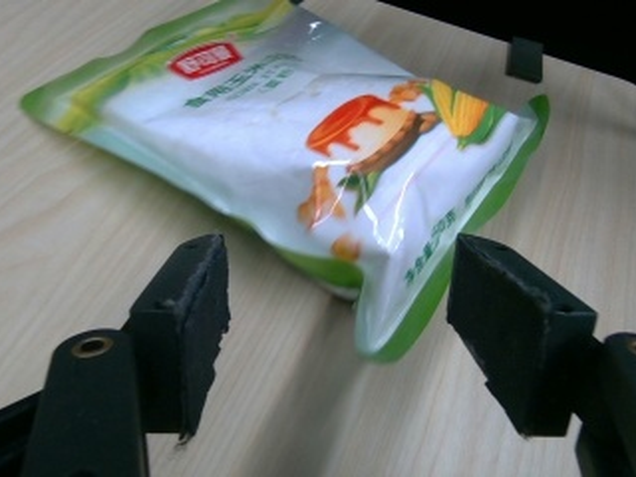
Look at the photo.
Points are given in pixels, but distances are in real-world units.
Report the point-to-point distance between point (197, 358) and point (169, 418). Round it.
roughly 1 centimeter
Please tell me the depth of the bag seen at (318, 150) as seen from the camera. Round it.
It's roughly 15 centimeters from the lens.
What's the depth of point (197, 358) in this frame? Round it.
The camera is 8 centimeters from point (197, 358).
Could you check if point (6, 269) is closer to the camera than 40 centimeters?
yes
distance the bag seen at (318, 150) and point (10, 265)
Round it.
roughly 12 centimeters
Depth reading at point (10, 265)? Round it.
Roughly 16 centimeters from the viewpoint.
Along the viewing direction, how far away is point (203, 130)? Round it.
Close to 16 centimeters.
